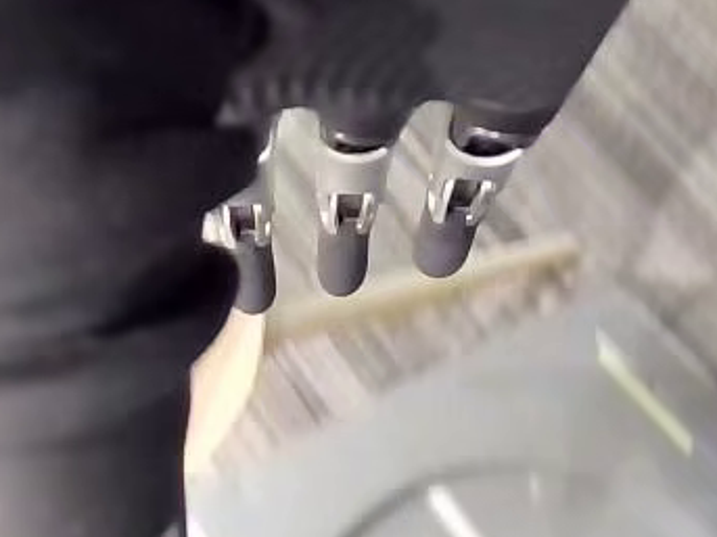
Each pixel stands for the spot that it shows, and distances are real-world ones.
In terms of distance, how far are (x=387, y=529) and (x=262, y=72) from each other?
0.857 feet

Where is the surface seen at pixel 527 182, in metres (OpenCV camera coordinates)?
(0.167, -0.082, 0.659)

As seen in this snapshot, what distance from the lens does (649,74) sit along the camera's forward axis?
1.890ft

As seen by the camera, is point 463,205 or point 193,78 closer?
point 193,78

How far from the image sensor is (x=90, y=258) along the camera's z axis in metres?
0.047

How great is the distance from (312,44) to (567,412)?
1.226 ft

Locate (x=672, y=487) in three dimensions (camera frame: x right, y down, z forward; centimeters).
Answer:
(19.7, 13.9, 39.8)

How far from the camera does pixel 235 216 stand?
0.140 m

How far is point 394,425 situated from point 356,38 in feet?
0.903

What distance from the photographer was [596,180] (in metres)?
0.626

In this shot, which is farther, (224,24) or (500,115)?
(500,115)

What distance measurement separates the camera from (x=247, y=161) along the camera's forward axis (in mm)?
62

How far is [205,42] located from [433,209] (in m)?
0.102

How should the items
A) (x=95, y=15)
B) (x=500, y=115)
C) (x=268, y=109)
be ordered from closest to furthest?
1. (x=95, y=15)
2. (x=268, y=109)
3. (x=500, y=115)

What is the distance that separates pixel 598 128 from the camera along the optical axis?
2.014ft

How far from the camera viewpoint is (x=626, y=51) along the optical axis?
0.583m

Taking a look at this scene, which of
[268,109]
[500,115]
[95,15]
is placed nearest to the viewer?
[95,15]

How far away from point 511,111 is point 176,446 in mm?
75

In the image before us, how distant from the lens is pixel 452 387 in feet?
1.187

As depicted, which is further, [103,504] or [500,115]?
[500,115]

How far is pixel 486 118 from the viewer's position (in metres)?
0.116

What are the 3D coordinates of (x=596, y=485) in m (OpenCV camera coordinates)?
(0.139, 0.128, 0.368)

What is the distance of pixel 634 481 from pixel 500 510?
4.41 inches
